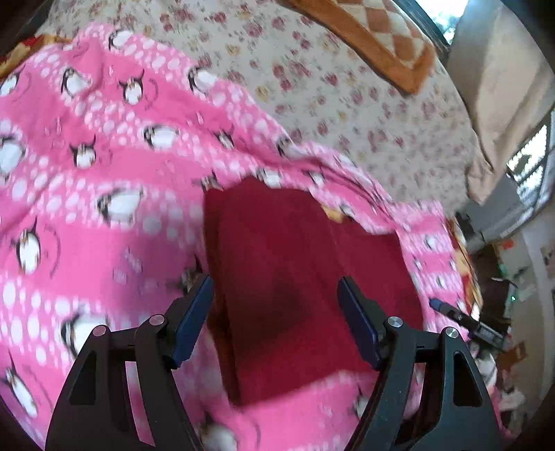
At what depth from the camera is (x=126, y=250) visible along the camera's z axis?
0.157 metres

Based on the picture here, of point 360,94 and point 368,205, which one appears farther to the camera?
point 368,205

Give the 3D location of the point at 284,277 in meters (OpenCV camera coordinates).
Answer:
(0.009, 0.049, 0.207)

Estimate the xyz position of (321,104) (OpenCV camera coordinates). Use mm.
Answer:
(92, -240, 361)

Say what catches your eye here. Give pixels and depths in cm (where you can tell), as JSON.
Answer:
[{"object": "pink penguin-print blanket", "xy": [104, 215], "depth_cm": 16.1}, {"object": "dark red fleece garment", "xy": [298, 271]}]

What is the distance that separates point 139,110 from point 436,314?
75.1 centimetres

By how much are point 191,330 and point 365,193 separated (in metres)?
0.465

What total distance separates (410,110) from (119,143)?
628 millimetres

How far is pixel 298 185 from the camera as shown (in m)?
0.376

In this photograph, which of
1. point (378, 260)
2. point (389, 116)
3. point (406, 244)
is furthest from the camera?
point (406, 244)

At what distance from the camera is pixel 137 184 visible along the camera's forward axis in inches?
7.85

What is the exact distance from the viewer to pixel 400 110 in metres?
0.410

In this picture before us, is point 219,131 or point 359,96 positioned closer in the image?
point 219,131

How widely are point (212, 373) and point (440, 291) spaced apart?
1.990 feet

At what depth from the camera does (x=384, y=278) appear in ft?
0.961

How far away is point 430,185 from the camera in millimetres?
593

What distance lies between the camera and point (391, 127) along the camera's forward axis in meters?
0.431

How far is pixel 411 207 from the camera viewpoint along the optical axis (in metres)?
0.538
